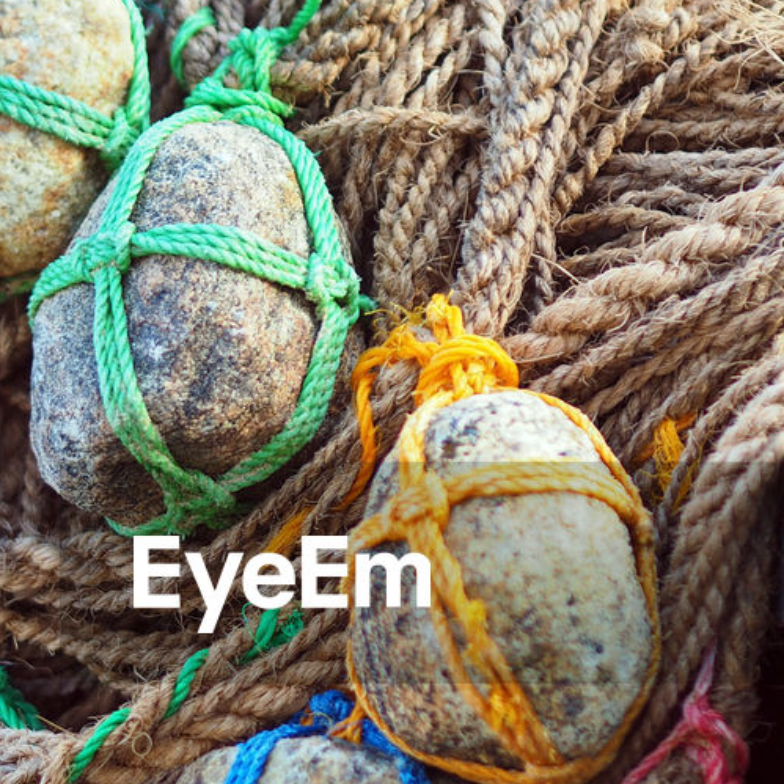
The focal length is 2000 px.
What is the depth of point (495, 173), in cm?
65.2
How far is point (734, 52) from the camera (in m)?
0.697
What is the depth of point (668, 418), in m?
0.609
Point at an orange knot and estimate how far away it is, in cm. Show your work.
Pixel: (437, 368)
Opposite edges: (344, 497), (487, 335)
Span in pixels = sqrt((487 - 344)**2 + (497 - 335)**2) = 216 px
True span ~ 6.5 cm
Depth = focal length * true span / span in pixels = 2000 * 6.5 / 216 = 60.2 cm
